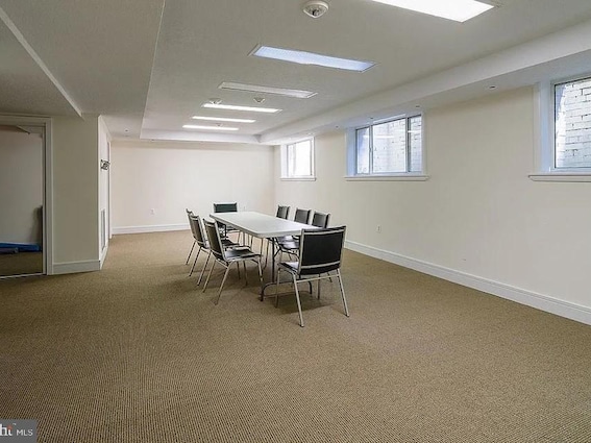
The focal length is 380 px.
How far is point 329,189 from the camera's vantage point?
7658mm

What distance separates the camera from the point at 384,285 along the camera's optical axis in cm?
459

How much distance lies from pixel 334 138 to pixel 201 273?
3.82 meters

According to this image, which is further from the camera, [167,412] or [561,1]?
[561,1]

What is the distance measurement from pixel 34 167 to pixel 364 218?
19.7ft

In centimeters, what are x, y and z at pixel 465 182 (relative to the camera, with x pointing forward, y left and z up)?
(459, -204, 46)

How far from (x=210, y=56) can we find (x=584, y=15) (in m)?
2.94

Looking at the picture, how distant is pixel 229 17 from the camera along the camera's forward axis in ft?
8.87

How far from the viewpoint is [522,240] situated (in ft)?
12.8

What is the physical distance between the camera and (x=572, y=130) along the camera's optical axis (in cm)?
355

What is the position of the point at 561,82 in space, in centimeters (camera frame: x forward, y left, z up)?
(360, -251, 131)

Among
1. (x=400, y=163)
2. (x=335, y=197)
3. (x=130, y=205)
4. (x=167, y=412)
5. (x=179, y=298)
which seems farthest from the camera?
(x=130, y=205)

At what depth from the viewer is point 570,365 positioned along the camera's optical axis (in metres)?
2.57

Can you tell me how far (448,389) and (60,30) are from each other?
129 inches

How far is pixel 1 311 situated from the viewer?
369 centimetres

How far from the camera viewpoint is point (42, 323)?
11.1ft

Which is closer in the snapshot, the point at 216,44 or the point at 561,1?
the point at 561,1

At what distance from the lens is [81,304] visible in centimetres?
389

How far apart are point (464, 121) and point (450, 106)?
1.05ft

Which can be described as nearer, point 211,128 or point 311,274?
point 311,274

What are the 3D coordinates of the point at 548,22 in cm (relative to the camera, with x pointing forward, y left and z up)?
(278, -185, 145)

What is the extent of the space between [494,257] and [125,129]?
20.7 feet

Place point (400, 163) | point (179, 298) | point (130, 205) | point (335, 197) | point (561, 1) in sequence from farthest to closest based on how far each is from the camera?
point (130, 205)
point (335, 197)
point (400, 163)
point (179, 298)
point (561, 1)
